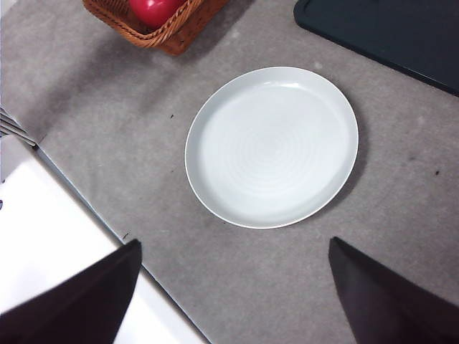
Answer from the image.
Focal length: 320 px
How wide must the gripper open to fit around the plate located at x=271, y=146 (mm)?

185mm.

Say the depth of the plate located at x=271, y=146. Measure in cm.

35.4cm.

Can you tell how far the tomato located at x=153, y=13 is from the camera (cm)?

42.7cm.

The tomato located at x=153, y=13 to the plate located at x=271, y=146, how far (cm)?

24.3cm.

